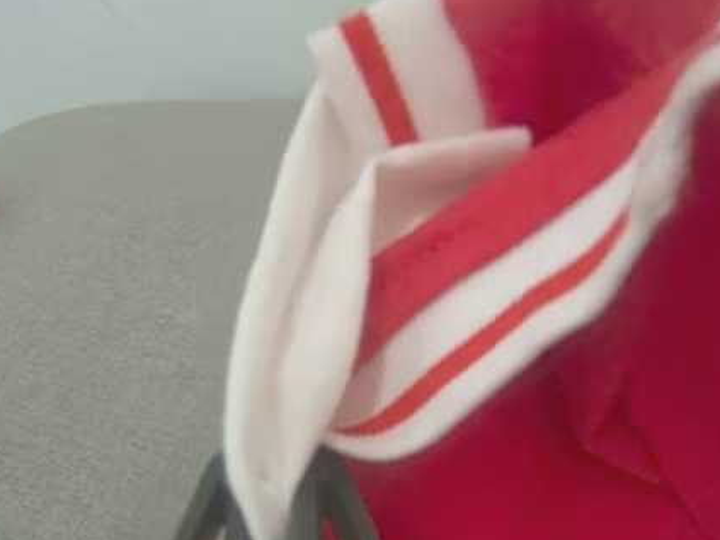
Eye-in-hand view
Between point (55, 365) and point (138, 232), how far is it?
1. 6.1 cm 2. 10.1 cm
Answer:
2
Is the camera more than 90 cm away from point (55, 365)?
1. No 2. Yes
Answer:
1
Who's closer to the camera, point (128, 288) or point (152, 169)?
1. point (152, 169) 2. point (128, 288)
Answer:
2
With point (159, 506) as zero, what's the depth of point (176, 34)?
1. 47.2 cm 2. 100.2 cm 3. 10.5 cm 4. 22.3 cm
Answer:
1
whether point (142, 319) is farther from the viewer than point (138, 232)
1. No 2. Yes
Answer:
1
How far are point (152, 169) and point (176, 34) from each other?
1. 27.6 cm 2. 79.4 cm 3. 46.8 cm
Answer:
1
